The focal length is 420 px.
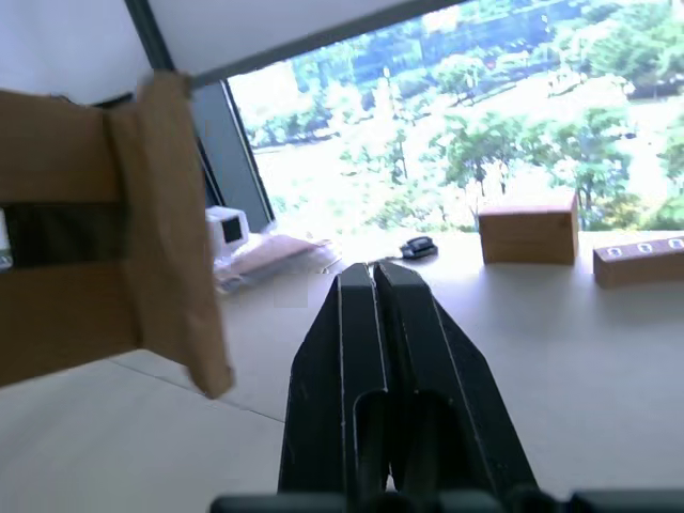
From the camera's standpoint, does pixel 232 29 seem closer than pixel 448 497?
No

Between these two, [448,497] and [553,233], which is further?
[553,233]

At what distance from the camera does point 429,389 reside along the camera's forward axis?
0.060 m

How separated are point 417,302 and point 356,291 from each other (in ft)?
0.039

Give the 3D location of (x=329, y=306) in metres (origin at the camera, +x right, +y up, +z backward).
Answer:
(-0.002, -0.009, -0.078)

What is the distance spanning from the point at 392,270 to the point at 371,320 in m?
0.018

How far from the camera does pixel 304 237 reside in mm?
685

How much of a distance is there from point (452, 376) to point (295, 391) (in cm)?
2.4

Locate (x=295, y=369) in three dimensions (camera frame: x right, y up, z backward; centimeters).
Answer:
(-0.8, -1.8, -6.7)

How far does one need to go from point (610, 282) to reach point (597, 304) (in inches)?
1.30

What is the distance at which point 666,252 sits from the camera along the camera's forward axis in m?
0.385

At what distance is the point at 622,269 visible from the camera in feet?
1.302

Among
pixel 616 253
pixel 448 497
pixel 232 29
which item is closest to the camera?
pixel 448 497

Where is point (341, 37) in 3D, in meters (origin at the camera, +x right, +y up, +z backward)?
(-0.003, 0.392, -0.740)

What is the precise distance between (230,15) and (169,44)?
0.541ft

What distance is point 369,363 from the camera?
64 mm

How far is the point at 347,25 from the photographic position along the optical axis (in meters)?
0.722

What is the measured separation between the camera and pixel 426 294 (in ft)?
0.251

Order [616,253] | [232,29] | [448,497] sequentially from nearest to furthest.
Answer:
[448,497] → [616,253] → [232,29]

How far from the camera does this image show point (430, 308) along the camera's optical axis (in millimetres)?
73

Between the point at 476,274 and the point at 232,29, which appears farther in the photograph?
the point at 232,29

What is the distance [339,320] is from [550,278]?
0.435 m

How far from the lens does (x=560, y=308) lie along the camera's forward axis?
39.7cm
